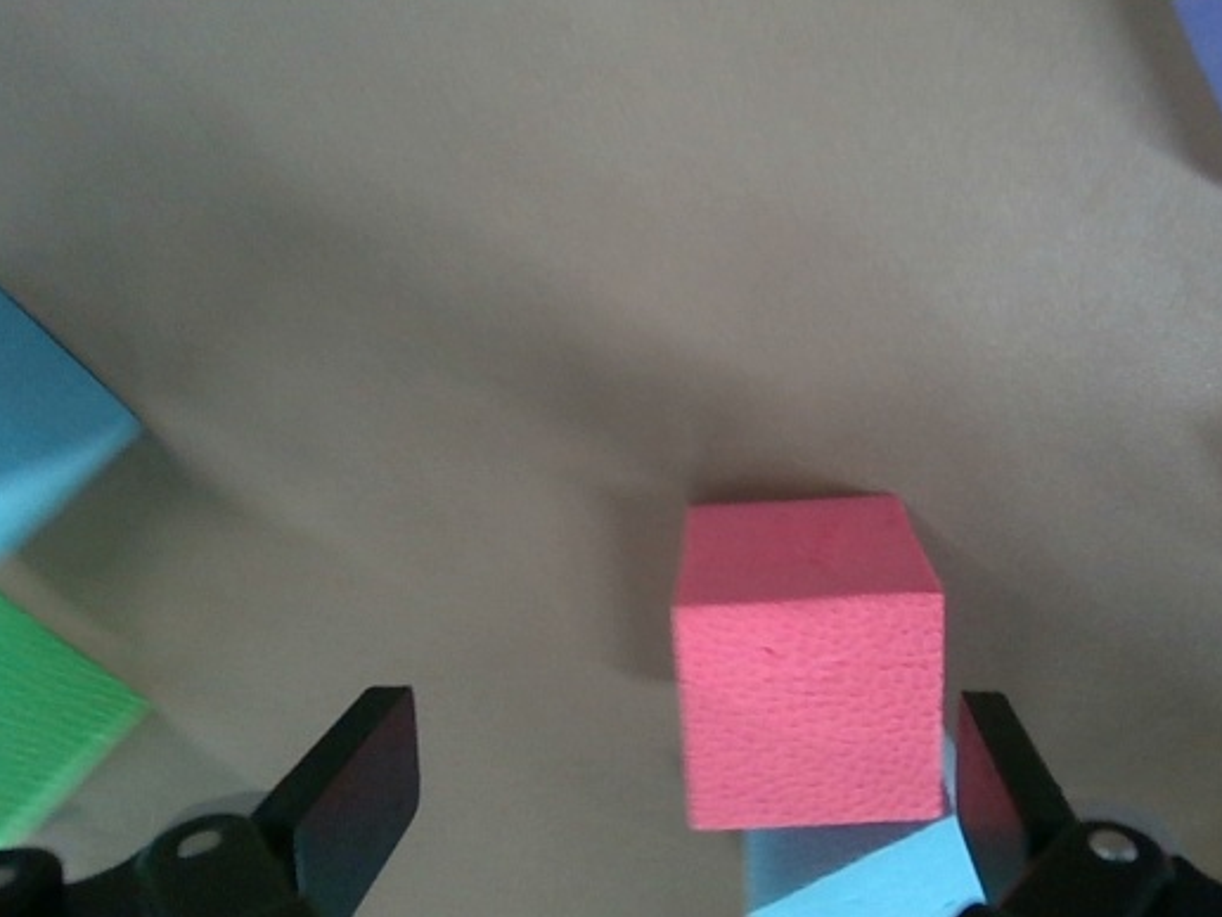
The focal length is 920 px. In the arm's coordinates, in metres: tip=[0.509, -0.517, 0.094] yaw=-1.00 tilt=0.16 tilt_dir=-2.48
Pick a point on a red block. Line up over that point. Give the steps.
Red block: at (808, 650)
Going straight down, the gripper lands at: (694, 638)
Offset right in the picture ≈ 0.025 m
Offset up in the picture ≈ -0.003 m
Picture right, in the arm's axes = (cos(yaw), sin(yaw)) = (cos(-1.00), sin(-1.00)) = (0.540, -0.841)
Picture up, in the arm's axes = (-sin(yaw), cos(yaw)) = (0.841, 0.540)
Move = offset right · picture right + offset up · picture up = 0.025 · (0.540, -0.841) + (-0.003) · (0.841, 0.540) = (0.011, -0.023) m
Goal = tip + move = (0.509, -0.517) + (0.011, -0.023) = (0.520, -0.540) m
Distance to move = √(0.011² + (-0.023)²) = 0.025 m
Already lined up (within 0.02 m)? 0.025 ≥ 0.02, so no
